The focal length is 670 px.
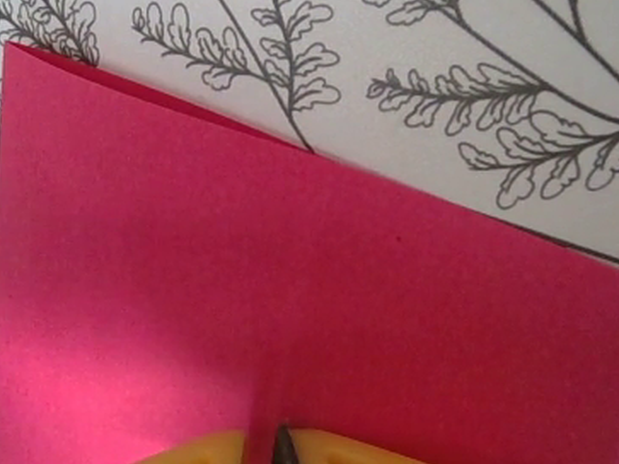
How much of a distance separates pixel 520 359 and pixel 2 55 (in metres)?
0.078

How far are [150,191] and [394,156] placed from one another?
3.3 cm

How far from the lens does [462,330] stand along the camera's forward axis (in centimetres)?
7.7

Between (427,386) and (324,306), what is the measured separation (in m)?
0.015

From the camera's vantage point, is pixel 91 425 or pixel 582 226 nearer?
pixel 582 226

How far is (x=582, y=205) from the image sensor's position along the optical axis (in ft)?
0.227

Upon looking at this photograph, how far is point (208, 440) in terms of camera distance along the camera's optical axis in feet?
0.277

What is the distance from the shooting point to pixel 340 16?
0.234 ft

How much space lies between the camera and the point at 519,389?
3.02 inches

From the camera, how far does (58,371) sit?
0.104m

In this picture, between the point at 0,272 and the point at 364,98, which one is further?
the point at 0,272

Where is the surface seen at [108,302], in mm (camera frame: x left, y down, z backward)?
(29, 10, -95)

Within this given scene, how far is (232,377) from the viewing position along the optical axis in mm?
91

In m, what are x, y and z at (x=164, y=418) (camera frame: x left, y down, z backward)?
(0.022, 0.028, -0.098)

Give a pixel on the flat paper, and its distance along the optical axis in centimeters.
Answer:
(309, 290), 8.2 centimeters

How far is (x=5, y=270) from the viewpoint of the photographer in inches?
4.03

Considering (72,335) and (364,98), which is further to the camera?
(72,335)

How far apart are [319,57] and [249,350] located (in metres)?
0.039
